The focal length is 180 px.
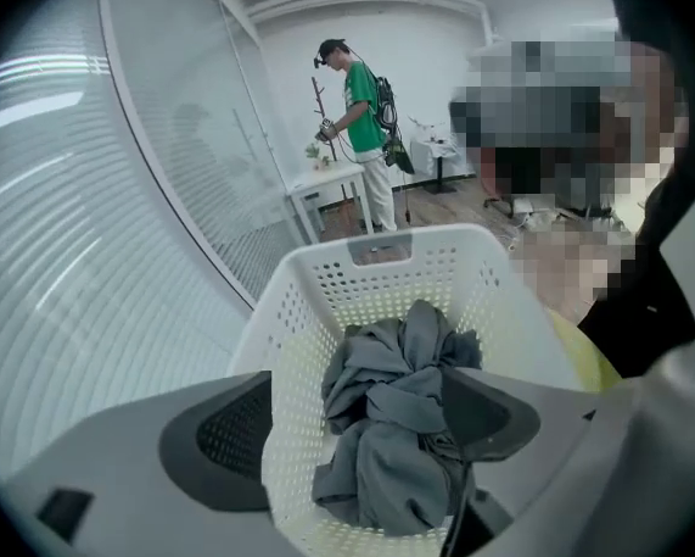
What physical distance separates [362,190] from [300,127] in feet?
4.726

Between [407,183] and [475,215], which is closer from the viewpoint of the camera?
[475,215]

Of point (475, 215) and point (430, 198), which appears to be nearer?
point (475, 215)

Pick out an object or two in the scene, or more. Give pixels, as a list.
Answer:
- clothes (397, 421)
- basket (296, 333)

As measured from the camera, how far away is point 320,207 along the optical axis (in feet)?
9.017

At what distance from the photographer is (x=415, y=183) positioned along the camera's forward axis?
2.649 metres

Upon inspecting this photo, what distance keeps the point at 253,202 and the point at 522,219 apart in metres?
2.661

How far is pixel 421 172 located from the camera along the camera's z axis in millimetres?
2185

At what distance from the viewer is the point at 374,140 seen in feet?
4.139

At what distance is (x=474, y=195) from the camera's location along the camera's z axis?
85.97 inches

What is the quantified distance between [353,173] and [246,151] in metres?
0.770

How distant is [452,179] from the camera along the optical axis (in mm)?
2598

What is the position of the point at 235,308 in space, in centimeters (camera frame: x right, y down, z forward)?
(-34.9, 9.3, 52.3)

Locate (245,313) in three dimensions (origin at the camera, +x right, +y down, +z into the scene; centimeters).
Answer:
(-34.2, 11.6, 56.8)

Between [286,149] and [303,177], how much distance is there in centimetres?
43.8

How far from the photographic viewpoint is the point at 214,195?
502mm

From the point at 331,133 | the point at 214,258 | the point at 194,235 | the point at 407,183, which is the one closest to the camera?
the point at 194,235

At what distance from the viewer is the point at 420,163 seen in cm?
213.5
